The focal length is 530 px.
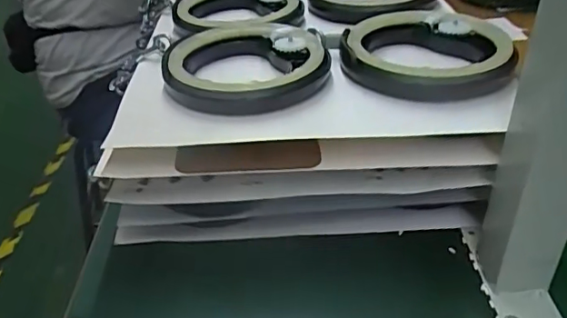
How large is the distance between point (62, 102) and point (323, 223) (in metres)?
0.91

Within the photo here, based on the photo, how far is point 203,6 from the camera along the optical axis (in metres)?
0.57

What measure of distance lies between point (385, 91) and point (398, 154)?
60 mm

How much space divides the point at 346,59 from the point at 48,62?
33.37 inches

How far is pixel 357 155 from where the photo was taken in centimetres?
36.5

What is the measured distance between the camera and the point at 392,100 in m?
0.39

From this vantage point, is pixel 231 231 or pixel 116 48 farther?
pixel 116 48

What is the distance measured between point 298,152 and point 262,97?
0.161ft

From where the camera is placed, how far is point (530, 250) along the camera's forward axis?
355mm

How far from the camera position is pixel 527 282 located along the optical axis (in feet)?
1.21

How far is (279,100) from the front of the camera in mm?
377

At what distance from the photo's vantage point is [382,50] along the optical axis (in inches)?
18.11

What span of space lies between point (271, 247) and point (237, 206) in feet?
0.17

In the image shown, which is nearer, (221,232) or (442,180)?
(442,180)

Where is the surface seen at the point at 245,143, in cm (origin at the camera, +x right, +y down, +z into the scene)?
(-2.6, -1.1, 35.4)

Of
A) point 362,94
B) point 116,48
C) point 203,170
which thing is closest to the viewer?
point 203,170

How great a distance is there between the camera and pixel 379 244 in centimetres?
42.5

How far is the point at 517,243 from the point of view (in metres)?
0.35

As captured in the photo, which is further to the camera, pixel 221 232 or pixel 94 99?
pixel 94 99

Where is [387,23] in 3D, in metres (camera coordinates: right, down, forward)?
(0.091, -0.119, 0.469)

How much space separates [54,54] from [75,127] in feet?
0.67

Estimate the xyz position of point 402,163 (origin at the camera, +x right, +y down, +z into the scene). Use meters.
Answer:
(0.081, 0.003, 0.369)

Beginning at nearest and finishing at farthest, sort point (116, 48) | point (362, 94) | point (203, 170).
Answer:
1. point (203, 170)
2. point (362, 94)
3. point (116, 48)
